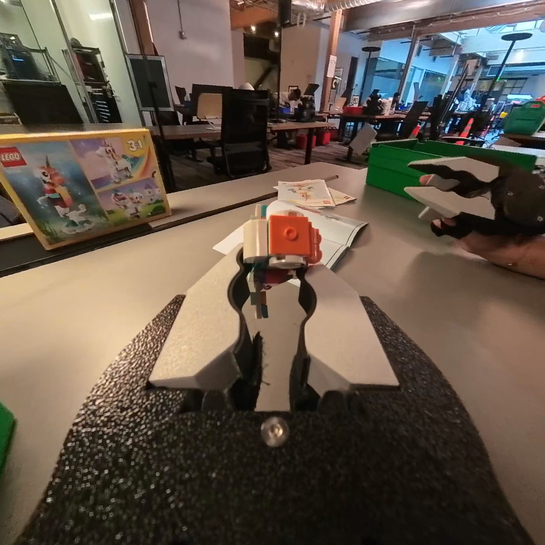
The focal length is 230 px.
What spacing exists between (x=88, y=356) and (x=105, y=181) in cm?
27.1

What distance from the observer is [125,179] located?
363 mm

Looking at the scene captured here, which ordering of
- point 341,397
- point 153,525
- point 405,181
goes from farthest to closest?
point 405,181
point 341,397
point 153,525

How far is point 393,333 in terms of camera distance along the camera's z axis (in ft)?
0.255

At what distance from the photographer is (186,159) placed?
13.937 feet

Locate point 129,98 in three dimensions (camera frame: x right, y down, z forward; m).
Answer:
(-3.124, -3.806, 4.998)

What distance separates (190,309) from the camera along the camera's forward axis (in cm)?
8.7

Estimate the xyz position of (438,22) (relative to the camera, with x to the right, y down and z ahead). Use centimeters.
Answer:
(345.8, -519.4, 475.8)

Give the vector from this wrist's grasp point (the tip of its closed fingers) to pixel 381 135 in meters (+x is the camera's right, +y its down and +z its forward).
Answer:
(2.000, -2.502, 4.050)

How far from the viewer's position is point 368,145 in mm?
3895

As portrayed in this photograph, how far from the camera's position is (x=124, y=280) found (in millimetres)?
286

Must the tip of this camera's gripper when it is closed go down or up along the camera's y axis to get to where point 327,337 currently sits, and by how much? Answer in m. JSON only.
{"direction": "down", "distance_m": 0.037}

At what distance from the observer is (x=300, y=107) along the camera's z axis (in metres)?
3.168

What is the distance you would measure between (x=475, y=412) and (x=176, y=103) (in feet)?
20.715

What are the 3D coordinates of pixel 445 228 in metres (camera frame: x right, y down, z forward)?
(0.230, -0.059, 0.303)

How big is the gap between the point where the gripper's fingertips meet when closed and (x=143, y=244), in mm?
288

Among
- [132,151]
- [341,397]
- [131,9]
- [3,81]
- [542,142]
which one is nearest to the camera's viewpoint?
[341,397]

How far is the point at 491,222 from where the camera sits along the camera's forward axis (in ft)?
0.857

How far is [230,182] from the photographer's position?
0.631 metres

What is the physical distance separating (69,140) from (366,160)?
5.009 metres

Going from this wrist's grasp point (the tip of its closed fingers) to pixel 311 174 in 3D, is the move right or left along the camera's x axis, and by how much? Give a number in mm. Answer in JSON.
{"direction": "right", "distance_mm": 123}

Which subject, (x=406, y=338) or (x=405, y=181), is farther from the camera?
(x=405, y=181)

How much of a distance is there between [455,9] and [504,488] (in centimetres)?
717.0

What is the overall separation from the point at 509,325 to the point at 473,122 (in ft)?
19.071

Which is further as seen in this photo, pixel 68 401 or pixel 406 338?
pixel 68 401

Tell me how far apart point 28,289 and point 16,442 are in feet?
0.624

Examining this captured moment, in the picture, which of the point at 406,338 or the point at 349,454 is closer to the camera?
the point at 349,454
